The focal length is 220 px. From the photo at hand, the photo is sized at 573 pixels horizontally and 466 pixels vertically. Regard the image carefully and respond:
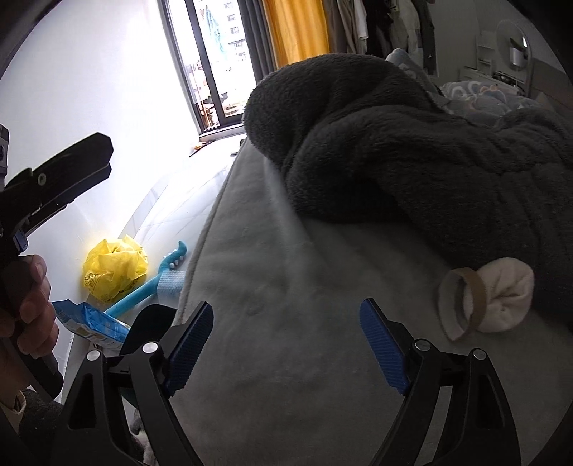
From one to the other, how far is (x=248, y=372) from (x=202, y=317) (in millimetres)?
68

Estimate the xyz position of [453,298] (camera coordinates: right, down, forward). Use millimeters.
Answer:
(148, 50, 149)

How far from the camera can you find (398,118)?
0.464 feet

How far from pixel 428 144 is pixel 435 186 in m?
0.033

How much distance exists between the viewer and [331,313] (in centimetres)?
15.9

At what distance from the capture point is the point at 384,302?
0.162 m

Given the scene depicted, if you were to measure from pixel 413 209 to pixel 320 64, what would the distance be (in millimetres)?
190

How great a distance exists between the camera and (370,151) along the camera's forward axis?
0.146 m

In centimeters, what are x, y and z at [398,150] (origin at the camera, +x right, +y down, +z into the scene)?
(8.3, -6.8, 13.9)

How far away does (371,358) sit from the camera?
13.0cm

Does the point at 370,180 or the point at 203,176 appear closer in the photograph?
the point at 370,180

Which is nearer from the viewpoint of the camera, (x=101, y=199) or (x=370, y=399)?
(x=370, y=399)

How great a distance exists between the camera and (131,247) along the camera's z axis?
2.852 feet

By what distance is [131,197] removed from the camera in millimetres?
1073

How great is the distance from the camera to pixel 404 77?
18.8cm

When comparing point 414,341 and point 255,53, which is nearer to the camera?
point 414,341

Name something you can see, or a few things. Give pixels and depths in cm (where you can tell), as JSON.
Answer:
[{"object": "plain white wall", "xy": [107, 72]}, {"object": "grey padded bed", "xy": [287, 323], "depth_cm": 16.0}]

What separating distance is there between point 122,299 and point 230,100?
2.011 metres
